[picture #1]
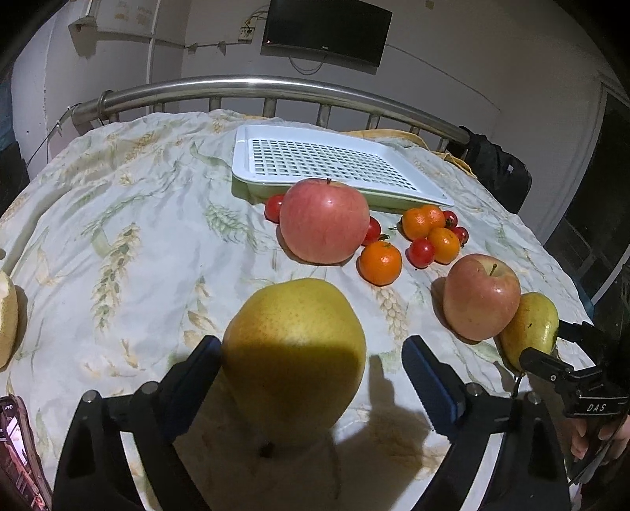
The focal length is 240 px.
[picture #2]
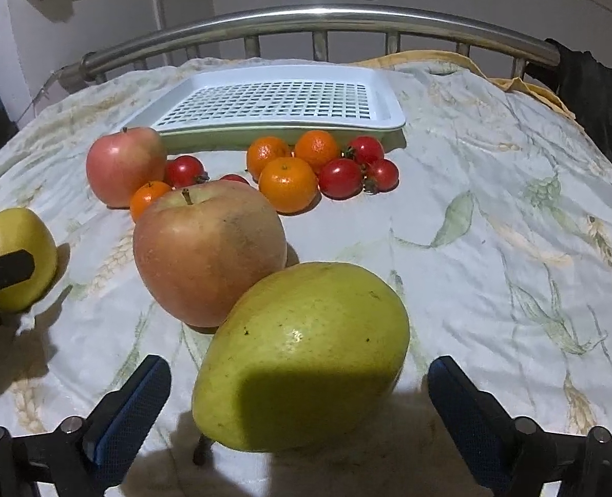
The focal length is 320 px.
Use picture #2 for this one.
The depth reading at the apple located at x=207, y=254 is 4.8 inches.
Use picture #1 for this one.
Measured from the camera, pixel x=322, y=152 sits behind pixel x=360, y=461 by 11.8 inches.
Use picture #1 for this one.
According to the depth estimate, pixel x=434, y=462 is 3.8 inches from the camera.
